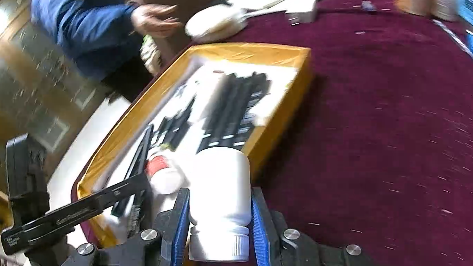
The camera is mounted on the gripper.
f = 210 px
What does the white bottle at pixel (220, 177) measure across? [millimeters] 32
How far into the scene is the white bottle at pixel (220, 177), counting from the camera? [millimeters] 114
